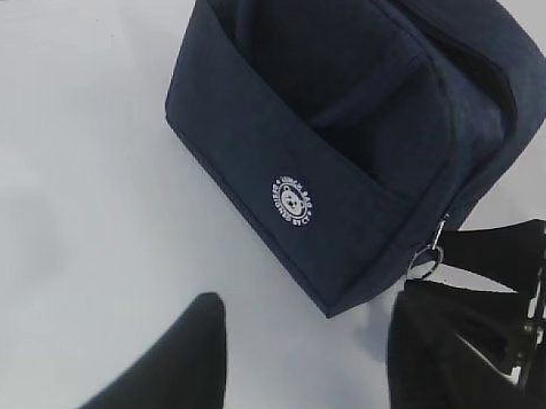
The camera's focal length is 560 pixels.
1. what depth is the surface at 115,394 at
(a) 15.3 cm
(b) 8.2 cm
b
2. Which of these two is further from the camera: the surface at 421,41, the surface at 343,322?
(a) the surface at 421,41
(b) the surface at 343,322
b
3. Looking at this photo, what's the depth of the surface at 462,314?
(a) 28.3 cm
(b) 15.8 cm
a
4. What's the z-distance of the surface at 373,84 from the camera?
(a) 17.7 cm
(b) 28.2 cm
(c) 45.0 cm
b
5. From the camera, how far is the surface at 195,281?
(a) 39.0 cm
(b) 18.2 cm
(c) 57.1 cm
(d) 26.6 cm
a
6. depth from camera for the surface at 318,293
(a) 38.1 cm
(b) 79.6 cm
a
